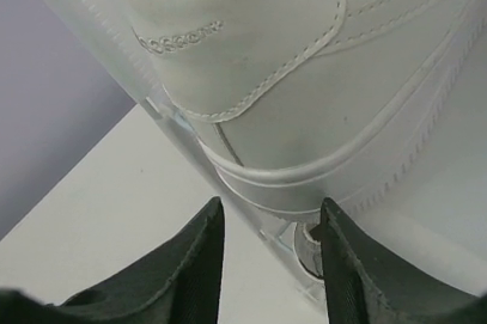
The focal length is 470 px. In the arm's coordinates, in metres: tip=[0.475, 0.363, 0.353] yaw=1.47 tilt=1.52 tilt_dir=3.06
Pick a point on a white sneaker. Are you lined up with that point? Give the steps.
White sneaker: at (309, 19)
Spot straight below the gripper: (276, 222)
Gap right in the image ≈ 0.027 m
Gap up in the image ≈ 0.015 m
Image right, in the arm's axes = (cos(yaw), sin(yaw)) = (cos(1.47), sin(1.47)) = (0.101, 0.995)
Image up, in the arm's axes = (-sin(yaw), cos(yaw)) = (-0.995, 0.101)
Move = gap right × image right + gap up × image up = 0.027 × (0.101, 0.995) + 0.015 × (-0.995, 0.101) = (-0.012, 0.028) m
New position = tip + move = (0.475, 0.363) + (-0.012, 0.028) = (0.463, 0.391) m
Distance to move = √((-0.012)² + 0.028²) = 0.030 m
Lined up (within 0.02 m)? 0.030 ≥ 0.02, so no
